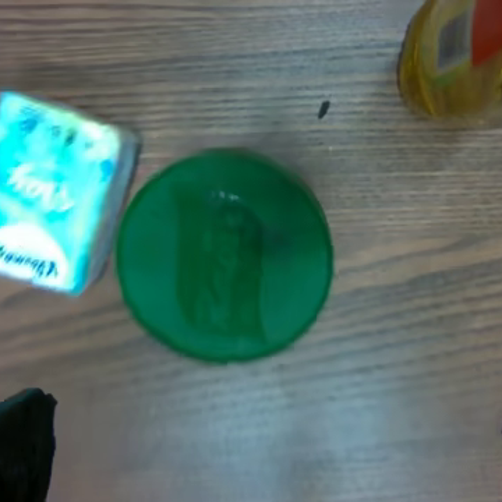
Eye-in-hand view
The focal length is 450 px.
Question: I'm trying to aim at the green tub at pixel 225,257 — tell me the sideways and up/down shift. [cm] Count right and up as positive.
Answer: -1.9, 1.4

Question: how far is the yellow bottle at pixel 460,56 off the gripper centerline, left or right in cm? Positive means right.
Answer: 5.2

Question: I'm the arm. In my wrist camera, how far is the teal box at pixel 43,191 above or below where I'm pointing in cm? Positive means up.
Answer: 1.6

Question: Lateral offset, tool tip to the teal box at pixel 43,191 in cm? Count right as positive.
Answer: -10.1

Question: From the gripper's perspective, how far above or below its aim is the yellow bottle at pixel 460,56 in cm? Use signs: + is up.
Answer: 6.8

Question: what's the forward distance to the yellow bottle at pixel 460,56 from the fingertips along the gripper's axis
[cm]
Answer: 7.9

